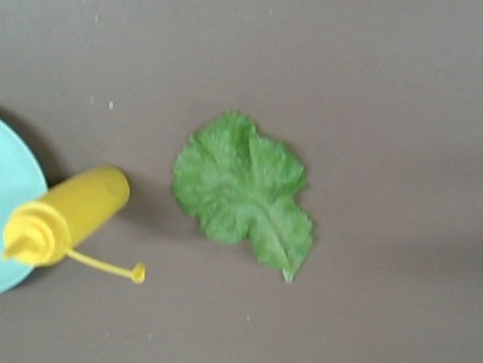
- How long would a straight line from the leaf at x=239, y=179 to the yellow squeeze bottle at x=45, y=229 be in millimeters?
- ~180 millimetres
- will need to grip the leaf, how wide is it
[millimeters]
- ~140 millimetres
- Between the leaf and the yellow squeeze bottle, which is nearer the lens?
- the yellow squeeze bottle
